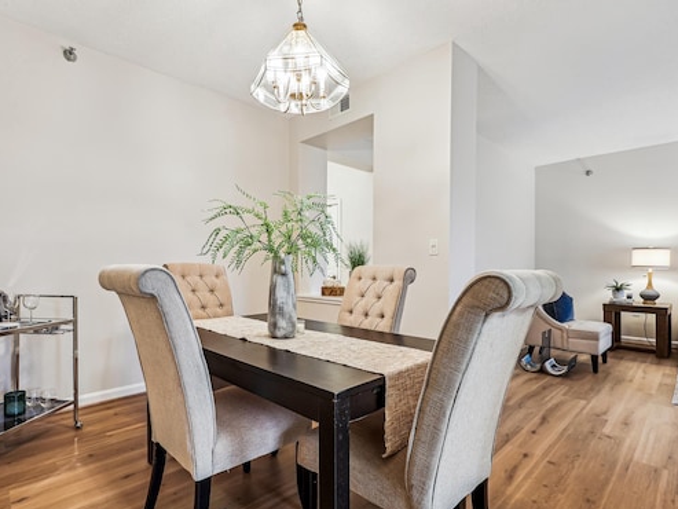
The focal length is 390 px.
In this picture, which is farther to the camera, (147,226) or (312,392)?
(147,226)

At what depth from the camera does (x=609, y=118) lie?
4.17 meters

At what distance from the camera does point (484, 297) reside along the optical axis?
0.84 metres

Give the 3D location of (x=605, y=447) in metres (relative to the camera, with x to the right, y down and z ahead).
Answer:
(1.47, 1.08, 2.27)

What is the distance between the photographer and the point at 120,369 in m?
2.84

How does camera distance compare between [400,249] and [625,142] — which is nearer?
[400,249]

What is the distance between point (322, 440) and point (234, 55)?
109 inches

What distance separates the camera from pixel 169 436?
130 centimetres

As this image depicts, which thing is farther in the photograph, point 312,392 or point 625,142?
point 625,142

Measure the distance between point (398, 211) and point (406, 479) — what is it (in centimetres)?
230

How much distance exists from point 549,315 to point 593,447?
1.98 metres

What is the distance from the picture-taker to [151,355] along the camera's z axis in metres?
1.26

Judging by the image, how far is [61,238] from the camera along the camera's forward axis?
2562 mm

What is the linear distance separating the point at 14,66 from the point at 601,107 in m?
4.74

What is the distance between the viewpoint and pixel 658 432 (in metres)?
2.50

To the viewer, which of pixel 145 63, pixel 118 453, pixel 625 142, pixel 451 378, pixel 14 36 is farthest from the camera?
pixel 625 142

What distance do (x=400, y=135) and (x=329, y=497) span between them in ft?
8.59

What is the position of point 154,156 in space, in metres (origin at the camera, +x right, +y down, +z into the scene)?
(-1.45, -0.77, 3.03)

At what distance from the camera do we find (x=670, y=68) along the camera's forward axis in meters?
3.13

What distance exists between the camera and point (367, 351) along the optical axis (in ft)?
4.77

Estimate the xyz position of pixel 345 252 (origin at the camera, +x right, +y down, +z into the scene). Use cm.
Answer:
(9, -2, 564)

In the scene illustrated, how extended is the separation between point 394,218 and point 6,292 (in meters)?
2.64

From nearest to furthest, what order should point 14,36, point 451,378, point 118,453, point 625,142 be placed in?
point 451,378, point 118,453, point 14,36, point 625,142
